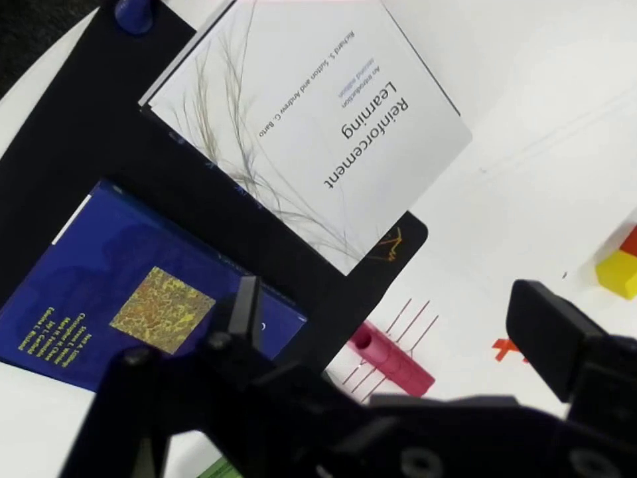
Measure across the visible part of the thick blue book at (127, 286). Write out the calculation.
Actual size ~ 20.3 cm
Edge pixels: (59, 380), (174, 224)
Size in pixels = sqrt((174 - 59)**2 + (380 - 224)**2) = 194 px
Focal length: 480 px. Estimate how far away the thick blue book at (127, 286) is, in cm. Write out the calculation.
Depth = focal length * actual size / size in pixels = 480 * 20.3 / 194 = 50.2 cm
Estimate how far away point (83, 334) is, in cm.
48.2
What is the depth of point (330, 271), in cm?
56.0
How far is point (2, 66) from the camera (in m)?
1.046
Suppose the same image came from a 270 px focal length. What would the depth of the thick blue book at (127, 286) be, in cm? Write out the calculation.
Depth = focal length * actual size / size in pixels = 270 * 20.3 / 194 = 28.3 cm
